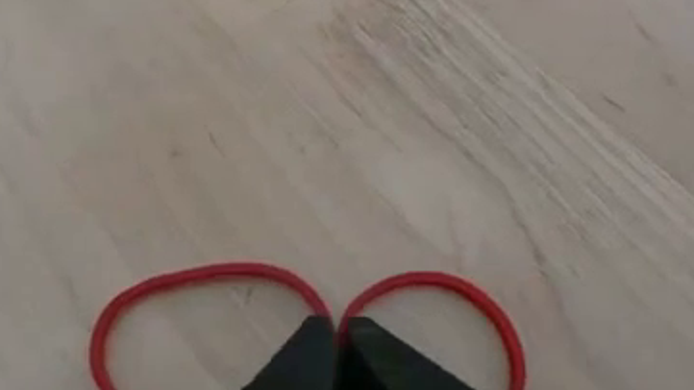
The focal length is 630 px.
The spot at column 273, row 218 appears at a camera distance of 118 mm.
The spot at column 414, row 121 appears at a camera distance of 127 mm.
The spot at column 646, row 93 appears at a camera distance of 131 mm.
The spot at column 481, row 12 appears at a camera distance of 138 mm.
